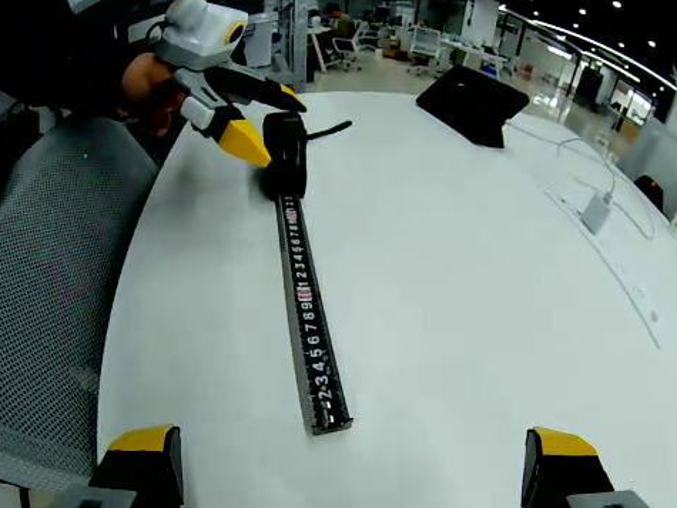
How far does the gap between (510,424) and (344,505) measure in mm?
127

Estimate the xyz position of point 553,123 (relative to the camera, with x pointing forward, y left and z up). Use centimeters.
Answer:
(68.8, -64.4, 42.1)

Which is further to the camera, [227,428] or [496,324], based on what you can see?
[496,324]

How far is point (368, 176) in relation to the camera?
1.186 feet

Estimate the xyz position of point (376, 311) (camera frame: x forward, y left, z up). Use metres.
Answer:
(0.227, -0.029, -0.044)

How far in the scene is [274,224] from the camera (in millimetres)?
295

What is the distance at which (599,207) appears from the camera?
12.21 inches

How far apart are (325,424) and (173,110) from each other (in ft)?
0.995

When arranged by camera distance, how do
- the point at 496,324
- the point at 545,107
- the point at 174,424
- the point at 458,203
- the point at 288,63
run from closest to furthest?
the point at 174,424
the point at 496,324
the point at 458,203
the point at 288,63
the point at 545,107

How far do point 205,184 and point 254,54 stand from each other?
3.736 feet

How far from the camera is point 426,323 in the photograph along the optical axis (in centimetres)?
22.2

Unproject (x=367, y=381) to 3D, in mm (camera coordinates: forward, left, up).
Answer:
(188, -19, -85)

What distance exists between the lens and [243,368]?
19.0 centimetres

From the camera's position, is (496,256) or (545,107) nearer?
(496,256)

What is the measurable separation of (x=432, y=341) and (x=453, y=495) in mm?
114

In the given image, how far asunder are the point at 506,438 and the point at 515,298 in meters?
0.129

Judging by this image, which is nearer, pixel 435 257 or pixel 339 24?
pixel 435 257

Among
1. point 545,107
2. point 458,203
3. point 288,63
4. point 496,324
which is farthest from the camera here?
point 545,107

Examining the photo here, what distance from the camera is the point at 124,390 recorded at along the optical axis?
168 millimetres

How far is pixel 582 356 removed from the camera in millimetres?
196

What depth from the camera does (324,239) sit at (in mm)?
281

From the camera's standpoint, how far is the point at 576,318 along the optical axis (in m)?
0.224

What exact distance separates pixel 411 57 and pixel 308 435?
4.924 meters
